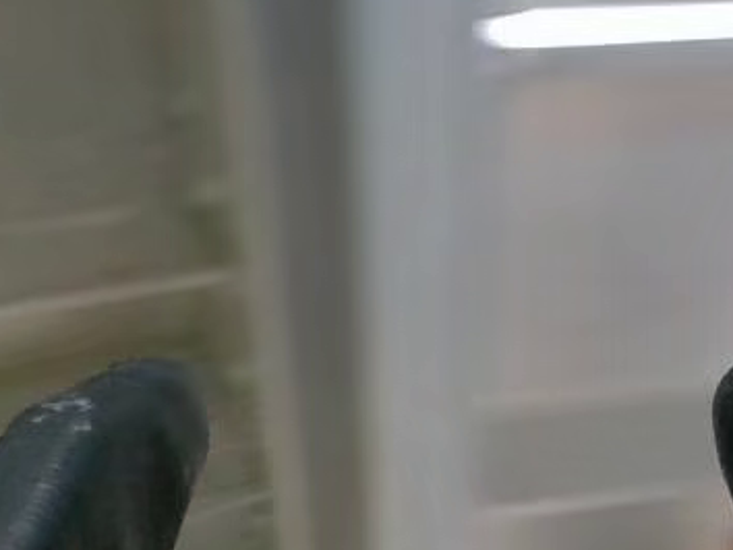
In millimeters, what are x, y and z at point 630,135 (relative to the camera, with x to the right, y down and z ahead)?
(105, -55, 336)

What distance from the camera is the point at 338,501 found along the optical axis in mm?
427

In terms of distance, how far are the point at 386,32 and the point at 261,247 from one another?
0.470 ft

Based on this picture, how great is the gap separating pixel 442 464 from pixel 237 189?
0.149m

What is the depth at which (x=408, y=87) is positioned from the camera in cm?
26.9

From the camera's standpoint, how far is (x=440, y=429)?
1.163 ft

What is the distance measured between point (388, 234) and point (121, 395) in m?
0.213

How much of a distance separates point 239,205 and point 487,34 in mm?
151

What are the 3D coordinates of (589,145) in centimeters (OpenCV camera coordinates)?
(8.8, -5.0, 33.3)

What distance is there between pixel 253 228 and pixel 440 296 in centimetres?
9.6

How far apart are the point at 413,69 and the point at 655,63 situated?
8.5cm

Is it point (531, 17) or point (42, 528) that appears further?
point (531, 17)

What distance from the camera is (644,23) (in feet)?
0.901

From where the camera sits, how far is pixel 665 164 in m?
0.348

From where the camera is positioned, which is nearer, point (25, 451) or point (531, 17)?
point (25, 451)

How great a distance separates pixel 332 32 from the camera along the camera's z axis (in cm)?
28.4

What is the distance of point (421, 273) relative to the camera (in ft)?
1.021

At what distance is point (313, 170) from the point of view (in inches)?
13.18

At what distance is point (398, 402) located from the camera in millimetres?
330

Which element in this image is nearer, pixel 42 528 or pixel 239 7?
pixel 42 528

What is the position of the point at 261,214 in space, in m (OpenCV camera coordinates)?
(-0.045, -0.025, 0.368)
